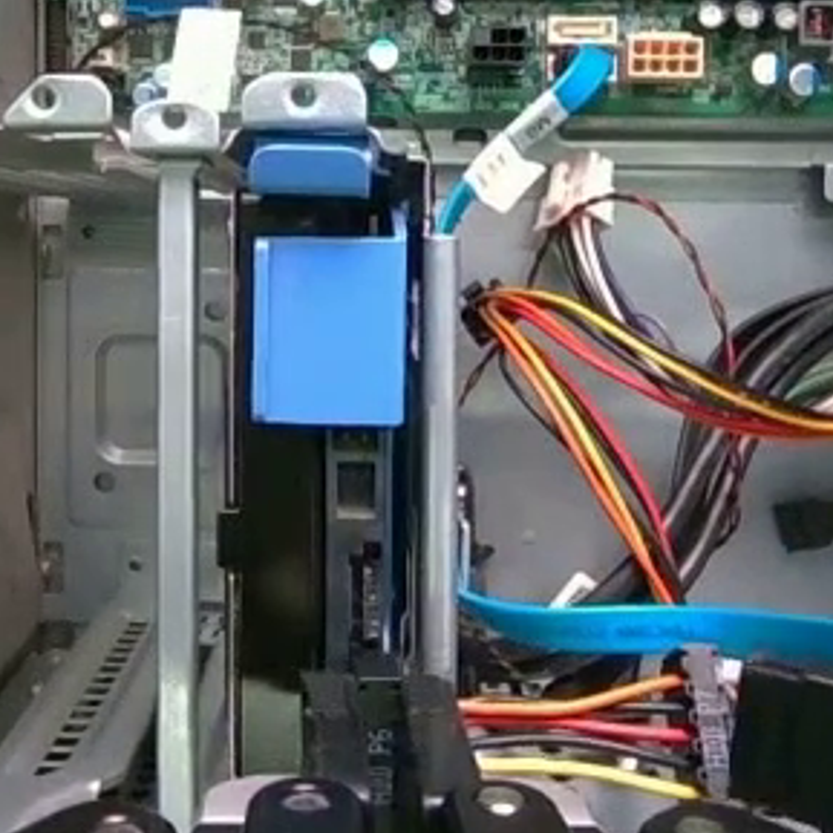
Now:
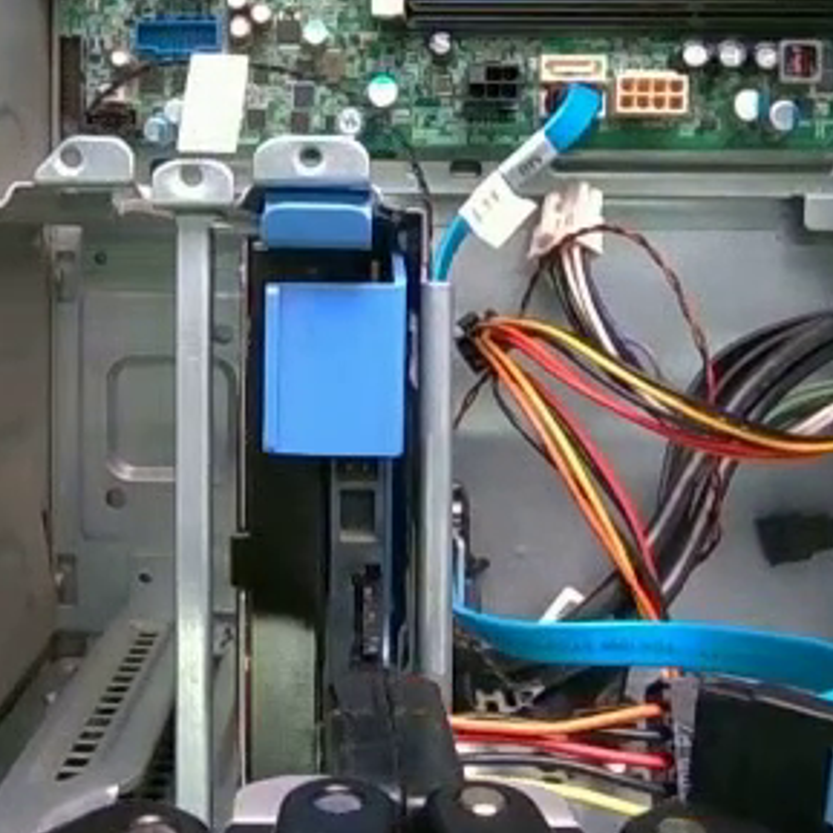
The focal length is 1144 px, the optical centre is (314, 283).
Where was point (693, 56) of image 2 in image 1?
[708, 17]
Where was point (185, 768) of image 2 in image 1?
[168, 763]
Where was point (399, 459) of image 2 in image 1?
[400, 430]
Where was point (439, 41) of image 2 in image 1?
[442, 3]
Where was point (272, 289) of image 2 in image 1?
[261, 244]
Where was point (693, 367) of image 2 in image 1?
[711, 341]
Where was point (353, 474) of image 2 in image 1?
[350, 445]
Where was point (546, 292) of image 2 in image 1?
[554, 266]
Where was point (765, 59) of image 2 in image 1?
[784, 20]
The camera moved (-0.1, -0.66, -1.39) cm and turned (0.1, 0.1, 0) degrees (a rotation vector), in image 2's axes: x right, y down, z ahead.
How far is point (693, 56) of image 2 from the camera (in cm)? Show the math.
In image 1: (708, 17)
Lens distortion: small
Corrected for the turn = (708, 17) rotated by (-0.1, -0.1, 0) degrees = (706, 19)
Parallax in y = 19 - 56 = -37 px
Pixels from centre = 19 - 283 = -264 px
Depth = (focal length * move down - pixels from centre * move ahead) / parallax = (1144 * (-0.66) - (-264) * (-1.39)) / (-37) = (-755.04 - 366.96) / (-37) = -1122 / (-37) = 30.3 cm
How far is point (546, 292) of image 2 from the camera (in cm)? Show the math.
In image 1: (554, 266)
Lens distortion: small
Corrected for the turn = (554, 266) rotated by (-0.1, -0.1, 0) degrees = (552, 268)
Parallax in y = 268 - 292 = -24 px
Pixels from centre = 268 - 283 = -15 px
Depth = (focal length * move down - pixels from centre * move ahead) / parallax = (1144 * (-0.66) - (-15) * (-1.39)) / (-24) = (-755.04 - 20.85) / (-24) = -775.89 / (-24) = 32.3 cm
